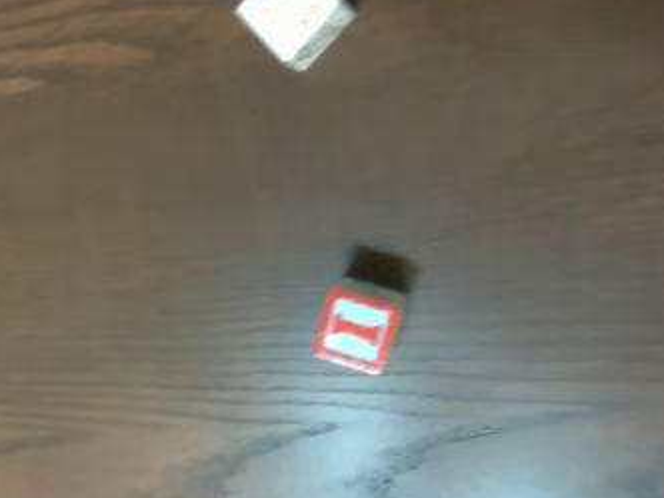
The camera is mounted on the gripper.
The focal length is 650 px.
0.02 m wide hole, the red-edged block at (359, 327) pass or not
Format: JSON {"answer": false}
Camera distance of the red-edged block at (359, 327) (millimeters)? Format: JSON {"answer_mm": 261}
